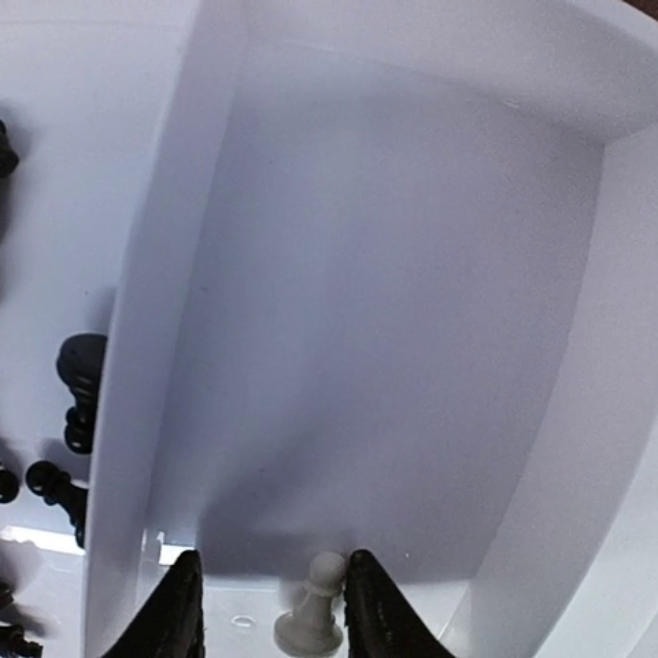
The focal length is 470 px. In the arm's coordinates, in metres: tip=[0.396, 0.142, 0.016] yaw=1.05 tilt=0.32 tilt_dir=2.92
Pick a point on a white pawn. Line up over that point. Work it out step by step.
White pawn: pixel (307, 631)
Spot straight below the gripper: (275, 569)
Error right in the image: about 0.008 m
Error up in the image: about -0.016 m
Image right, in the arm's axes = (cos(yaw), sin(yaw)) = (cos(1.05), sin(1.05)) = (0.498, 0.867)
Image up, in the arm's axes = (-sin(yaw), cos(yaw)) = (-0.867, 0.498)
Move = error right * image right + error up * image up = 0.008 * (0.498, 0.867) + (-0.016) * (-0.867, 0.498) = (0.018, -0.001) m
Goal = tip + move = (0.396, 0.142) + (0.018, -0.001) = (0.414, 0.141) m
Distance to move = sqrt(0.018^2 + (-0.001)^2) = 0.018 m
Lined up before moving (within 0.02 m)? 0.018 < 0.02, so yes
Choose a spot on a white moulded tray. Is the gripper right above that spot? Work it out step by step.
White moulded tray: pixel (390, 229)
Spot straight below the gripper: (275, 569)
Error right in the image: about 0.022 m
Error up in the image: about 0.072 m
Image right, in the arm's axes = (cos(yaw), sin(yaw)) = (cos(1.05), sin(1.05)) = (0.498, 0.867)
Image up, in the arm's axes = (-sin(yaw), cos(yaw)) = (-0.867, 0.498)
Move = error right * image right + error up * image up = 0.022 * (0.498, 0.867) + 0.072 * (-0.867, 0.498) = (-0.051, 0.055) m
Goal = tip + move = (0.396, 0.142) + (-0.051, 0.055) = (0.345, 0.197) m
Distance to move = sqrt((-0.051)^2 + 0.055^2) = 0.075 m
Lined up (within 0.02 m)? 0.075 >= 0.02, so no
